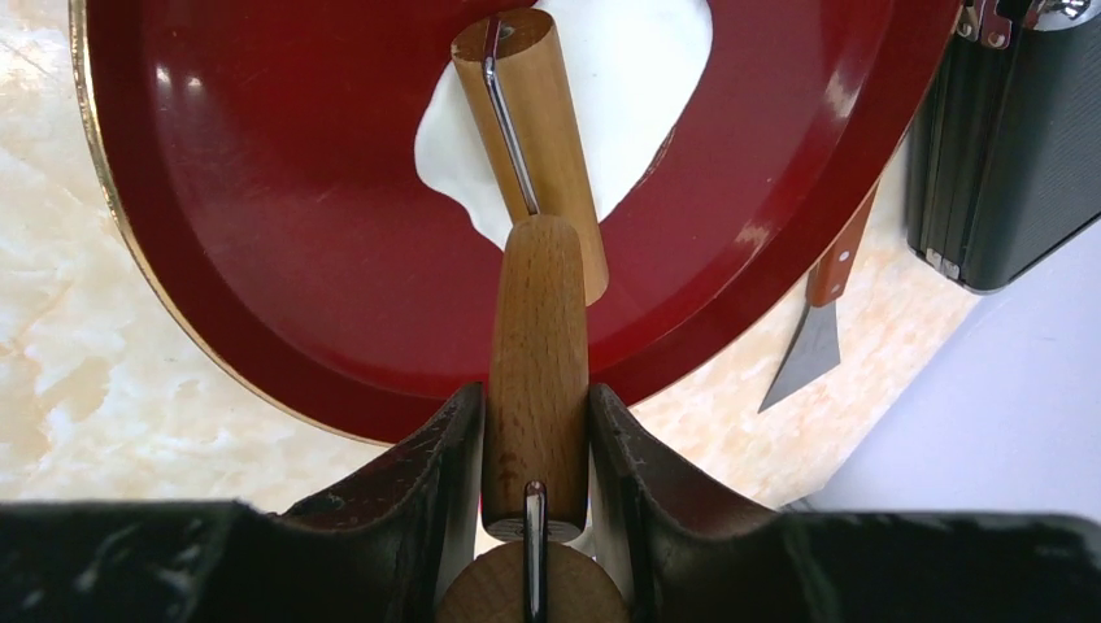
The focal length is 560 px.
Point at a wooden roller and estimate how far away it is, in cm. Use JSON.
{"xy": [536, 448], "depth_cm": 12.1}
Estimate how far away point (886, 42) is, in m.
0.242
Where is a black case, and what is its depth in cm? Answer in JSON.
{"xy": [1002, 195], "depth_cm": 27.0}
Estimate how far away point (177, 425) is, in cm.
21.4
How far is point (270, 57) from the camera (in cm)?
15.0
